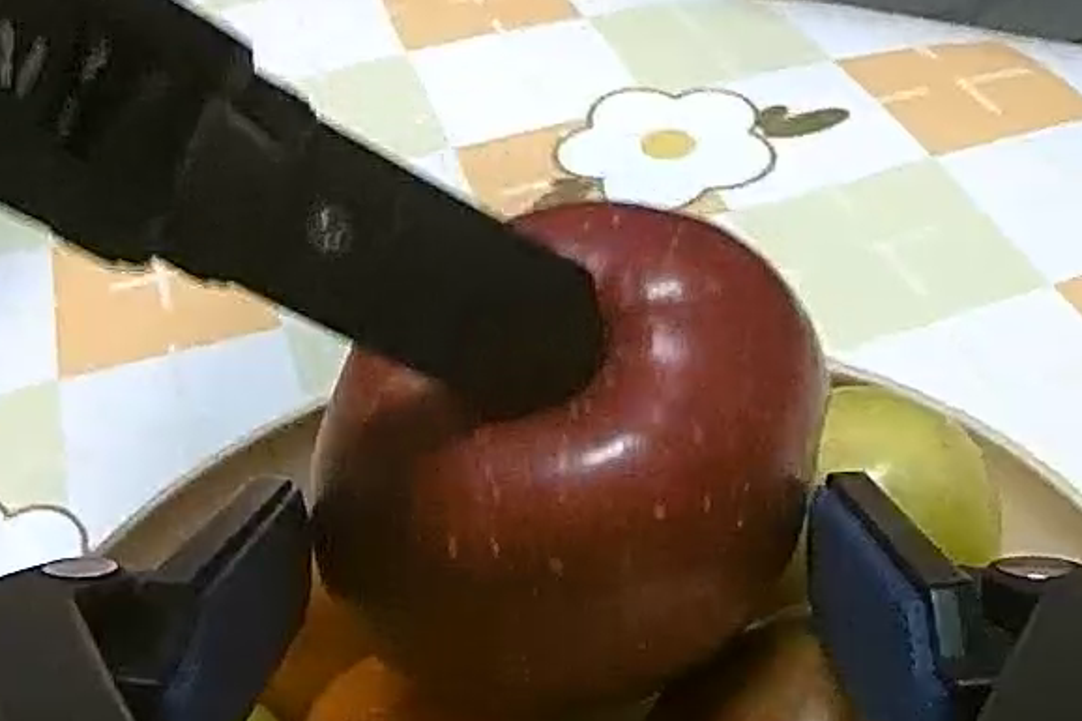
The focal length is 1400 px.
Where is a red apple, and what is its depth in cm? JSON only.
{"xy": [577, 551], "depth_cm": 12.7}
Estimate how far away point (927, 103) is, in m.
0.365
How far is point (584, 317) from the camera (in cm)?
13.0
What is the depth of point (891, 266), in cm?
31.3
